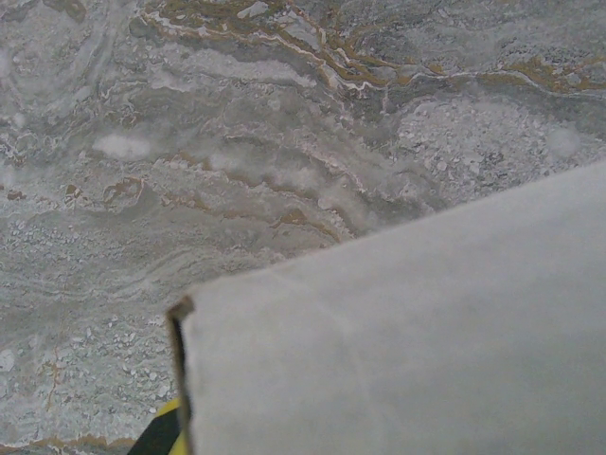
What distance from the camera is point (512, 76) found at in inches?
6.21

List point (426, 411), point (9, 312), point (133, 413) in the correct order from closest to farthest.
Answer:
point (426, 411) → point (133, 413) → point (9, 312)

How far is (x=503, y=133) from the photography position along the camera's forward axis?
15.3 cm

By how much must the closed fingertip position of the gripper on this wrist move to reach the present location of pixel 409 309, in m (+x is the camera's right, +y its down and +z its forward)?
(0.033, -0.007, 0.033)

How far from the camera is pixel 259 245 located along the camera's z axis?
16.1cm

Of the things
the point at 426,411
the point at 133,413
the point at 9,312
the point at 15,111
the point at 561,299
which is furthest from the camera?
the point at 15,111

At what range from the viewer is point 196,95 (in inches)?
7.31

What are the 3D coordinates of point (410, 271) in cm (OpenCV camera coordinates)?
(3.7, 1.5, 13.3)

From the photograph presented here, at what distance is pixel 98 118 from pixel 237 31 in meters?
0.085

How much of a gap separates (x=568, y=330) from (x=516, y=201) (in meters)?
0.048

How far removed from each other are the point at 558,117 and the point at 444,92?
0.046 metres

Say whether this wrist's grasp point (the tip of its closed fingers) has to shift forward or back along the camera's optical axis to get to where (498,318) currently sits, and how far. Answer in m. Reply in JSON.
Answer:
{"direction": "forward", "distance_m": 0.025}

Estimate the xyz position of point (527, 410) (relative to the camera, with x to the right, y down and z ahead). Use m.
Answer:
(0.066, 0.055, 0.110)

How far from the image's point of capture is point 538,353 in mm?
113

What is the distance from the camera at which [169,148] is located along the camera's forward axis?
0.181 m

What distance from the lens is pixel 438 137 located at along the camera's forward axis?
0.158m

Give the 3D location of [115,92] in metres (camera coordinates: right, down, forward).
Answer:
(-0.102, -0.072, 0.196)

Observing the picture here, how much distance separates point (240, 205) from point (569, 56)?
0.154 metres

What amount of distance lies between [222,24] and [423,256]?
157 millimetres

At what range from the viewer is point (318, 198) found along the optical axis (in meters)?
0.161

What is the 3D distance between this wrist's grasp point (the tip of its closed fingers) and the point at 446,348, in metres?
0.050

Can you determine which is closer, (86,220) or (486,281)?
(486,281)

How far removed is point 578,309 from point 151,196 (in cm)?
17.5

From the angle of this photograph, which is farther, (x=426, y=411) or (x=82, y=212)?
(x=82, y=212)

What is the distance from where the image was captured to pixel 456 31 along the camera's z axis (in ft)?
0.549

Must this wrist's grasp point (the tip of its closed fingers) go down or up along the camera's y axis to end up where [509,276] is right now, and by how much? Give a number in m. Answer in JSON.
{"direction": "up", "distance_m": 0.019}
